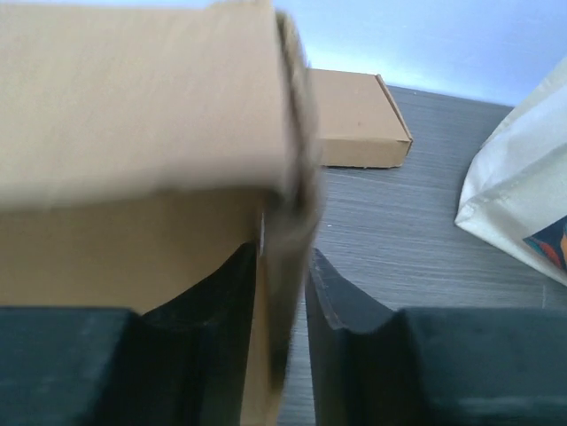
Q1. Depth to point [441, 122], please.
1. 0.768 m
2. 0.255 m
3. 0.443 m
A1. 3. 0.443 m

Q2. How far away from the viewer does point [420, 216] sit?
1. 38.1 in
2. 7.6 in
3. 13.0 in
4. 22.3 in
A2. 3. 13.0 in

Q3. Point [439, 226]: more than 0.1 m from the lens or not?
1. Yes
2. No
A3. 1. Yes

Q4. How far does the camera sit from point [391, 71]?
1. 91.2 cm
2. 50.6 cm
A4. 2. 50.6 cm

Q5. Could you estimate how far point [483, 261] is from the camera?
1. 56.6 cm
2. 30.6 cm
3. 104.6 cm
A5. 2. 30.6 cm

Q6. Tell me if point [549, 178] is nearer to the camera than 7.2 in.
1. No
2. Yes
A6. 1. No

